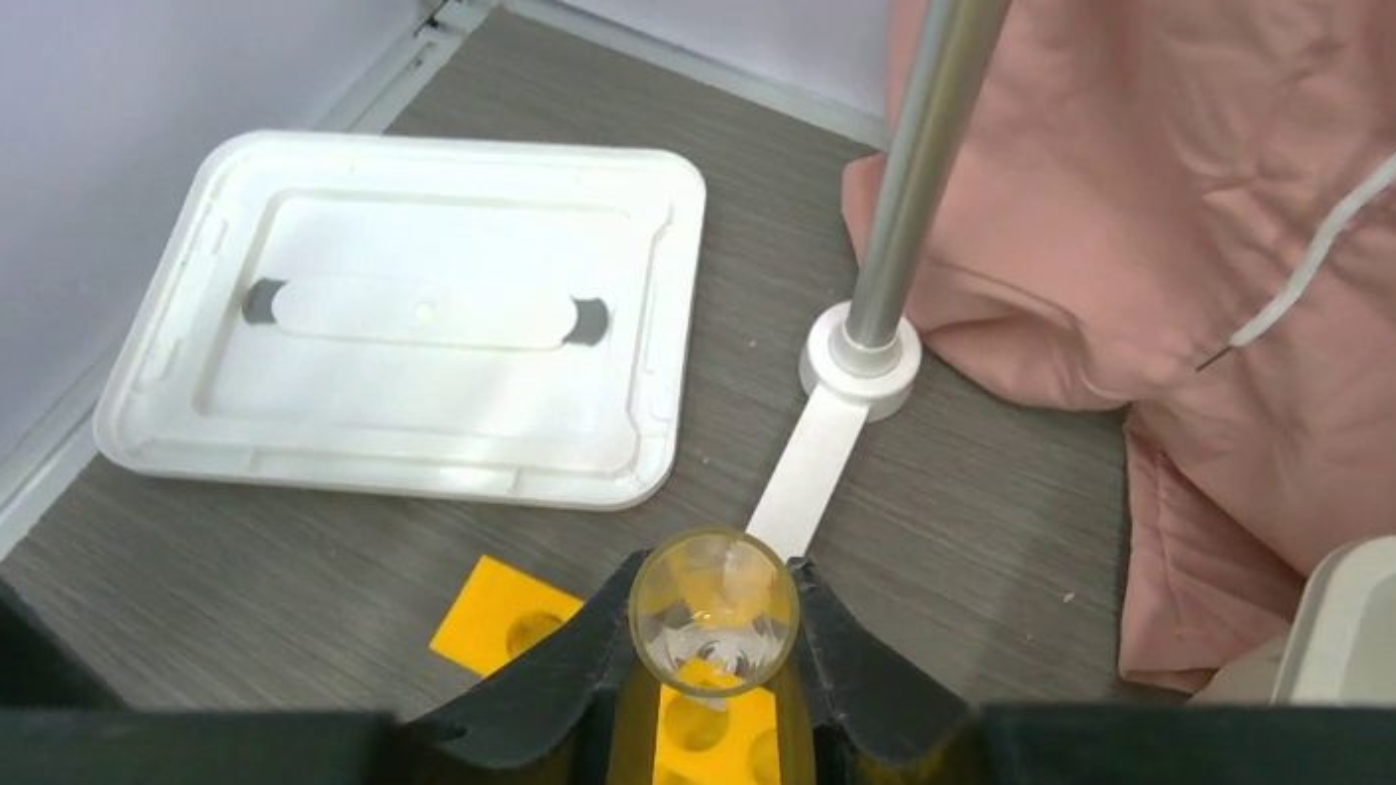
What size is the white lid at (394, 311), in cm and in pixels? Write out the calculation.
Real size ≈ 29.4 cm
Opposite edges: (149, 292), (687, 335)
Apparent size = √((687 − 149)² + (335 − 292)²) = 540 px
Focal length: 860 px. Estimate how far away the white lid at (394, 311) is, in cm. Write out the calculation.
Depth = focal length × real size / apparent size = 860 × 29.4 / 540 = 46.8 cm
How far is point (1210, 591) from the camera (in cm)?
37.5
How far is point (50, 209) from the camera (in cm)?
44.5
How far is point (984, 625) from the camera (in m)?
0.397
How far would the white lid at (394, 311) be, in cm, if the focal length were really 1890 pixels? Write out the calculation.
Depth = focal length × real size / apparent size = 1890 × 29.4 / 540 = 102.9 cm
